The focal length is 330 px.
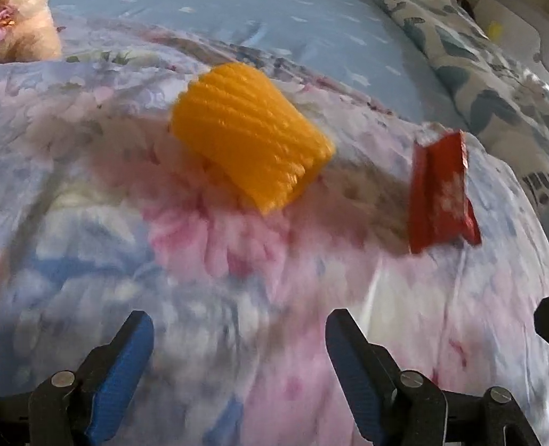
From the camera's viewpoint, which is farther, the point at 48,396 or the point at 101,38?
the point at 101,38

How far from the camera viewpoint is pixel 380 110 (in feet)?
1.477

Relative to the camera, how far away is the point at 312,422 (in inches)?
4.77

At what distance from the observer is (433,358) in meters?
0.155

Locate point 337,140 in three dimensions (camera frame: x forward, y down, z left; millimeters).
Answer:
(246, -63, -50)

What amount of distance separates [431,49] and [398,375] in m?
1.008

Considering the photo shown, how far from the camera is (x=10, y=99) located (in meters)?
0.187

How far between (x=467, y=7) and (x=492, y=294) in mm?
2188

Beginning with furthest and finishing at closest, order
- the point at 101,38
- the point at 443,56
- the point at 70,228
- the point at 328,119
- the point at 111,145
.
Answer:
the point at 443,56, the point at 101,38, the point at 328,119, the point at 111,145, the point at 70,228

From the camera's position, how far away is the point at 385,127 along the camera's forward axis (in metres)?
0.282

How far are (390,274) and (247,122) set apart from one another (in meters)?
0.115

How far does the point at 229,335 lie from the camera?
136 millimetres

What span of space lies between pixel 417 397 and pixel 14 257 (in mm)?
175

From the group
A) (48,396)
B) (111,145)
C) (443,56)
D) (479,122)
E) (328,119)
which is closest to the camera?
(48,396)

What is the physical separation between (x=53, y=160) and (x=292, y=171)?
143mm

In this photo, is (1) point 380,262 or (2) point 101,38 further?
(2) point 101,38

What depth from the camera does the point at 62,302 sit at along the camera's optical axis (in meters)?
0.121

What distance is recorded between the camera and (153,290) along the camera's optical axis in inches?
5.45

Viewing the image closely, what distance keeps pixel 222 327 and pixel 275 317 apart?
25 mm

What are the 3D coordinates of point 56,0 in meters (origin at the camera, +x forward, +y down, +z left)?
(0.490, -0.513, 0.468)

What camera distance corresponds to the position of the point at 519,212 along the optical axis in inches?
10.87

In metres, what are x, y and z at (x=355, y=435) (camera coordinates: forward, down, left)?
(0.121, 0.093, -0.039)
